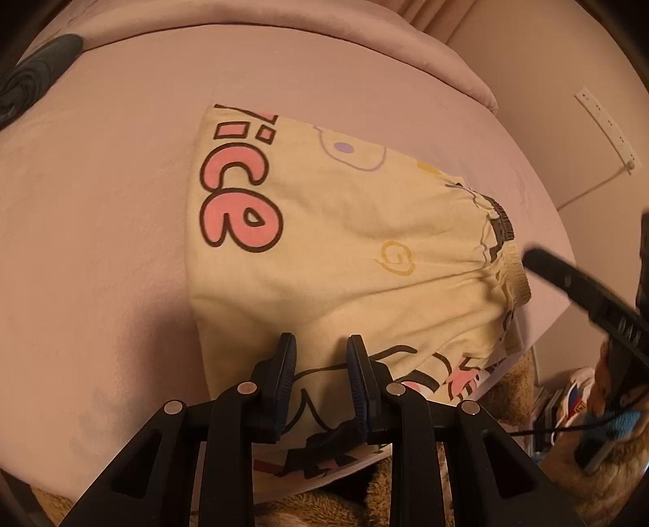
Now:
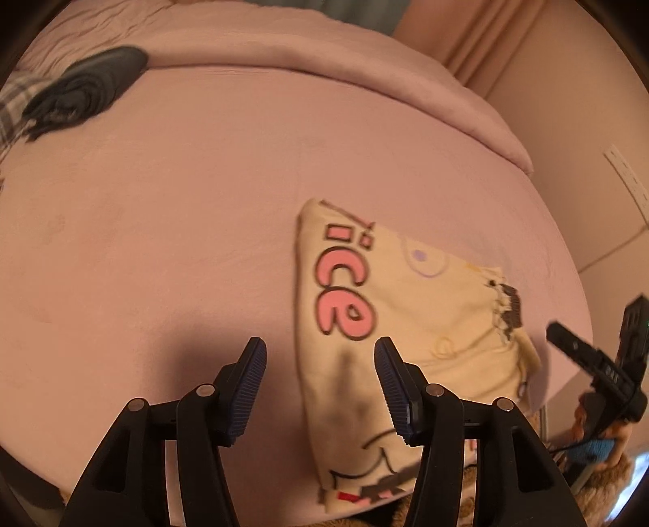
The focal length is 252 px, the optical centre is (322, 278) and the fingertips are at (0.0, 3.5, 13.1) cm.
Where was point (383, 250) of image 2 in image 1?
[292, 143]
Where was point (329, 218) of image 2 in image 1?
[222, 118]
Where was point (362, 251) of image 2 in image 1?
[260, 144]
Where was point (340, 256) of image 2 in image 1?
[233, 153]
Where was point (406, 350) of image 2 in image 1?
[334, 261]
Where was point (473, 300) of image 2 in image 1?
[431, 201]
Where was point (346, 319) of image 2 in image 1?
[242, 225]
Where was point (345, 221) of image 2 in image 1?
[241, 117]
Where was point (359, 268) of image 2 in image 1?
[257, 164]
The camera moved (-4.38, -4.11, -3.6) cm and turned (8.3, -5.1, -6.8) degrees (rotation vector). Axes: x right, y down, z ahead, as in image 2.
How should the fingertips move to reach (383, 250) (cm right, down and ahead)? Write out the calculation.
Same point in image 1: (292, 143)
Lens distortion: too large to triangulate
Depth: about 19.1 cm
Right of the camera: about 4.8 cm
Down from the camera: about -2.2 cm
Offset = (right, down, depth) - fingertips = (4.8, -2.2, 19.1) - (0.0, 3.5, 13.1) = (4.8, -5.7, 6.0) cm
Between the fingers? no
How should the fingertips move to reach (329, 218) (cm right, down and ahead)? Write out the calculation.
Same point in image 1: (222, 118)
Lens distortion: too large to triangulate
Depth: about 18.5 cm
Right of the camera = (x - centre x) * depth / focal length = (329 - 322) * 18.5 / 252 = 0.5 cm
Down from the camera = (y - centre y) * depth / focal length = (218 - 278) * 18.5 / 252 = -4.4 cm
Offset = (right, down, depth) - fingertips = (0.5, -4.4, 18.5) - (0.0, 3.5, 13.1) = (0.5, -7.9, 5.4) cm
Between the fingers? no
